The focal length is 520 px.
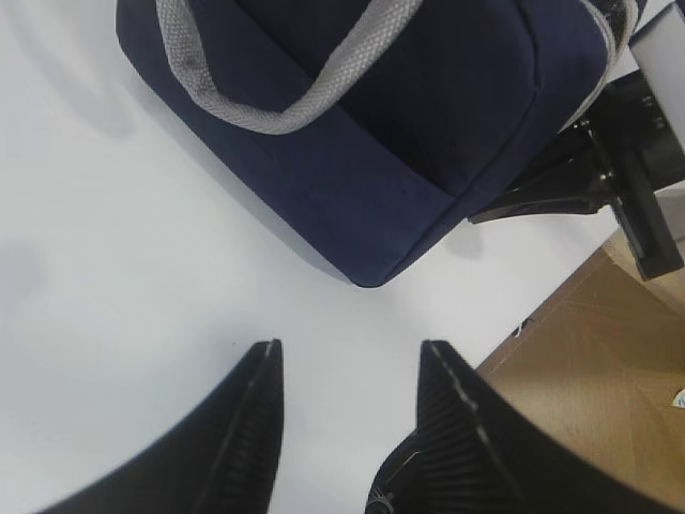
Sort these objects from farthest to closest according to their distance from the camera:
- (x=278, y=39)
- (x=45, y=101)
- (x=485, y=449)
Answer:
1. (x=45, y=101)
2. (x=278, y=39)
3. (x=485, y=449)

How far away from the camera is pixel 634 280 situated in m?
1.293

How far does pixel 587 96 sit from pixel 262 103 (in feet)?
0.484

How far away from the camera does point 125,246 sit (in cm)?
33.1

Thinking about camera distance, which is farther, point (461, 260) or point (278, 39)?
point (461, 260)

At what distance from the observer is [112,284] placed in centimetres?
32.3

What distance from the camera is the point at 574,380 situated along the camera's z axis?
116.7 cm

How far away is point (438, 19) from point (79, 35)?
11.45 inches

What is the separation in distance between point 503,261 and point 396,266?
126mm

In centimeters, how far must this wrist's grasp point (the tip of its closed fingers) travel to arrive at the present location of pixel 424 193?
14.2

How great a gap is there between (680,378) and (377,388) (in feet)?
3.935

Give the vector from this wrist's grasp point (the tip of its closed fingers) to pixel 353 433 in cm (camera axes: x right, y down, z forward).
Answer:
(0.4, 8.3, 20.5)

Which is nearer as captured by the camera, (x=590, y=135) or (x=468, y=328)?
(x=590, y=135)

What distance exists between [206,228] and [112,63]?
0.137 metres

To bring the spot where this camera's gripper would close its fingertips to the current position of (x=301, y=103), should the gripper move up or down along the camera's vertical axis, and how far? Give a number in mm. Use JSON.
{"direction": "up", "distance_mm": 91}

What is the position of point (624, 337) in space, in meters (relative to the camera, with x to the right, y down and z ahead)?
(0.654, 0.227, 1.233)

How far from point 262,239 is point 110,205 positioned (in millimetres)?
98

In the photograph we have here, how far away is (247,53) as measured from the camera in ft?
0.833

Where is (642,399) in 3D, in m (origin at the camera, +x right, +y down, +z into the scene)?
(0.673, 0.359, 1.193)

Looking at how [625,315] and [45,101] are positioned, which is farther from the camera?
[625,315]

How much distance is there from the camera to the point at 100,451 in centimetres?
29.3

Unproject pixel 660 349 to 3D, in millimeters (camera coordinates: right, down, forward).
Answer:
(747, 258, 1247)

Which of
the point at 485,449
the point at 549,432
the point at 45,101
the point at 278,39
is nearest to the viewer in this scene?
the point at 485,449

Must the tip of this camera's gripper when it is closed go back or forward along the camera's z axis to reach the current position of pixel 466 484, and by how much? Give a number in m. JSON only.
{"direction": "back", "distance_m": 0.037}

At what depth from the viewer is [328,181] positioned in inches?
10.83

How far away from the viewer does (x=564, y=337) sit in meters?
1.196

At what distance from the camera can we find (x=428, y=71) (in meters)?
0.204
